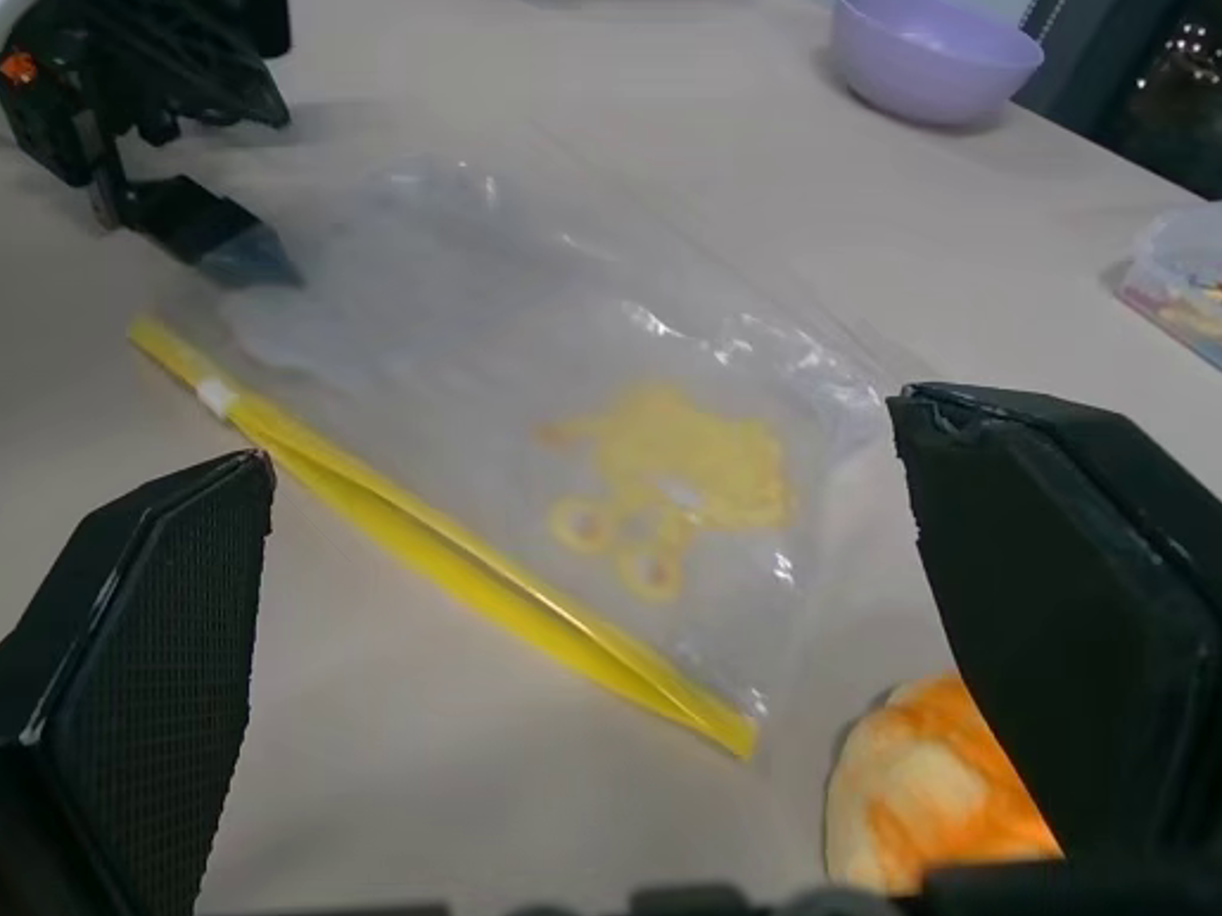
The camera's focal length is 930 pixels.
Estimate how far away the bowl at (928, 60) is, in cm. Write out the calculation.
Actual size: about 11.8 cm
Opposite edges: (832, 30), (1019, 90)
Size in the image = sqrt((1019 - 832)^2 + (90 - 30)^2) = 196 px
Depth = focal length * actual size / size in the image = 930 * 11.8 / 196 = 56.0 cm
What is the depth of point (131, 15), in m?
0.286
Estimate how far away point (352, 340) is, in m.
0.317
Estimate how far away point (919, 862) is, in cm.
21.0
